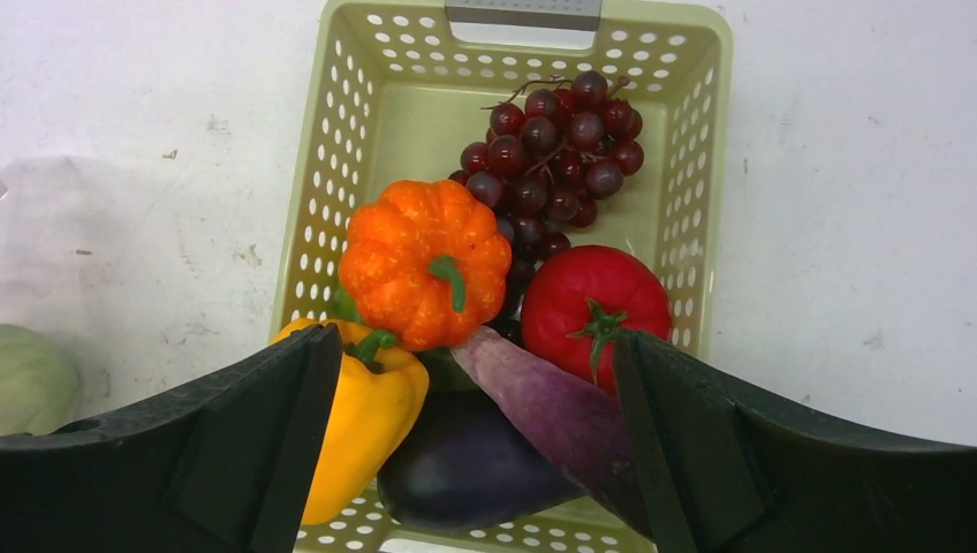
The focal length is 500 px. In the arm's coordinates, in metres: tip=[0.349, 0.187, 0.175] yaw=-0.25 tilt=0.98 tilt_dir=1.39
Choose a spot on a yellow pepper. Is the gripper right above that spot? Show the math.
Yellow pepper: at (381, 388)
Going straight down, the gripper lands at: (500, 333)
Offset right in the picture ≈ -0.045 m
Offset up in the picture ≈ -0.023 m
Picture right, in the arm's axes = (cos(yaw), sin(yaw)) = (cos(-0.25), sin(-0.25)) = (0.969, -0.247)
Picture up, in the arm's axes = (-sin(yaw), cos(yaw)) = (0.247, 0.969)
Move = offset right * picture right + offset up * picture up = -0.045 * (0.969, -0.247) + (-0.023) * (0.247, 0.969) = (-0.049, -0.011) m
Goal = tip + move = (0.349, 0.187) + (-0.049, -0.011) = (0.300, 0.176) m
Length of the move = sqrt((-0.049)^2 + (-0.011)^2) = 0.050 m
Lined up (within 0.02 m)? 0.050 >= 0.02, so no
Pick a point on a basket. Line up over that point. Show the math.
Basket: at (401, 75)
Going straight down, the gripper lands at: (500, 333)
Offset right in the picture ≈ -0.068 m
Offset up in the picture ≈ 0.167 m
Picture right, in the arm's axes = (cos(yaw), sin(yaw)) = (cos(-0.25), sin(-0.25)) = (0.969, -0.247)
Picture up, in the arm's axes = (-sin(yaw), cos(yaw)) = (0.247, 0.969)
Move = offset right * picture right + offset up * picture up = -0.068 * (0.969, -0.247) + 0.167 * (0.247, 0.969) = (-0.025, 0.179) m
Goal = tip + move = (0.349, 0.187) + (-0.025, 0.179) = (0.324, 0.366) m
Length of the move = sqrt((-0.025)^2 + 0.179^2) = 0.181 m
Lined up already (within 0.02 m)? 0.181 >= 0.02, so no
